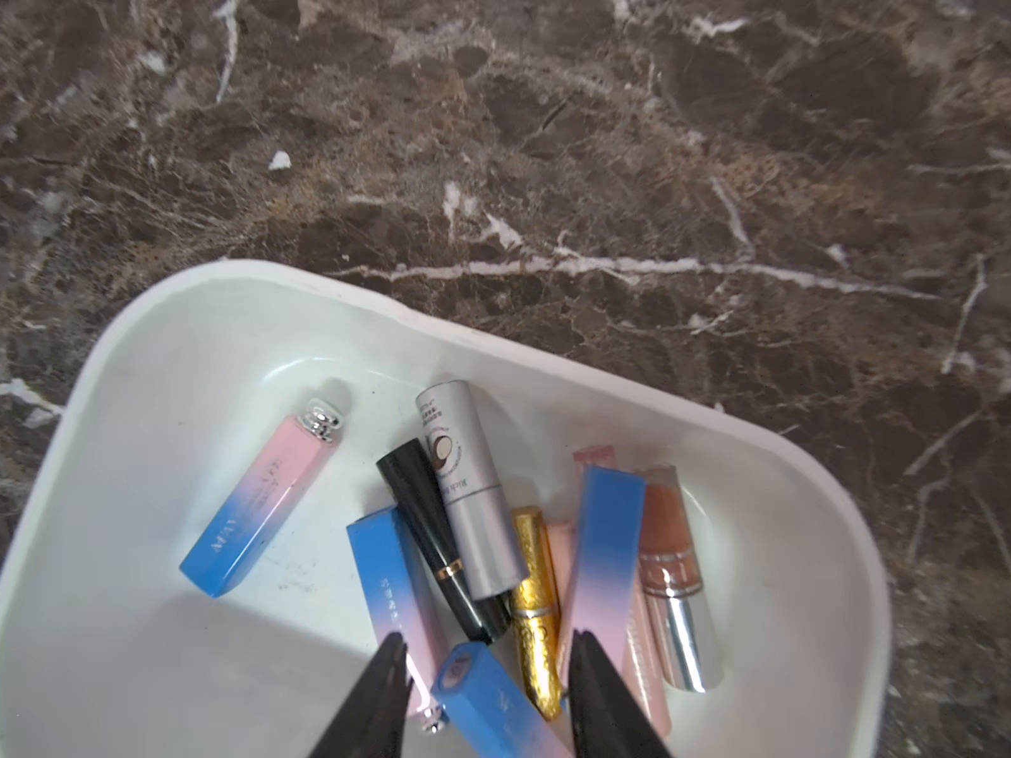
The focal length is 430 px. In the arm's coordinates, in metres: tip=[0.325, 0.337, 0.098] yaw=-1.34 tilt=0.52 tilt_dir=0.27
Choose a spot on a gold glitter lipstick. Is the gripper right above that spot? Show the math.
Gold glitter lipstick: at (536, 598)
Spot straight below the gripper: (493, 543)
Error right in the picture: about 0.016 m
Error up in the picture: about -0.023 m
Picture right, in the arm's axes = (cos(yaw), sin(yaw)) = (cos(-1.34), sin(-1.34)) = (0.229, -0.973)
Picture up, in the arm's axes = (-sin(yaw), cos(yaw)) = (0.973, 0.229)
Move = error right * picture right + error up * picture up = 0.016 * (0.229, -0.973) + (-0.023) * (0.973, 0.229) = (-0.019, -0.021) m
Target = tip + move = (0.325, 0.337) + (-0.019, -0.021) = (0.306, 0.316) m
Length of the move = sqrt((-0.019)^2 + (-0.021)^2) = 0.028 m
Lined up (within 0.02 m)? 0.028 >= 0.02, so no
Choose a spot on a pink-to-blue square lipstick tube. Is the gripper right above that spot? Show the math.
Pink-to-blue square lipstick tube: at (397, 595)
Spot straight below the gripper: (493, 543)
Error right in the picture: about -0.037 m
Error up in the picture: about -0.022 m
Picture right, in the arm's axes = (cos(yaw), sin(yaw)) = (cos(-1.34), sin(-1.34)) = (0.229, -0.973)
Picture up, in the arm's axes = (-sin(yaw), cos(yaw)) = (0.973, 0.229)
Move = error right * picture right + error up * picture up = -0.037 * (0.229, -0.973) + (-0.022) * (0.973, 0.229) = (-0.030, 0.031) m
Target = tip + move = (0.325, 0.337) + (-0.030, 0.031) = (0.295, 0.368) m
Length of the move = sqrt((-0.030)^2 + 0.031^2) = 0.043 m
Lined up (within 0.02 m)? 0.043 >= 0.02, so no
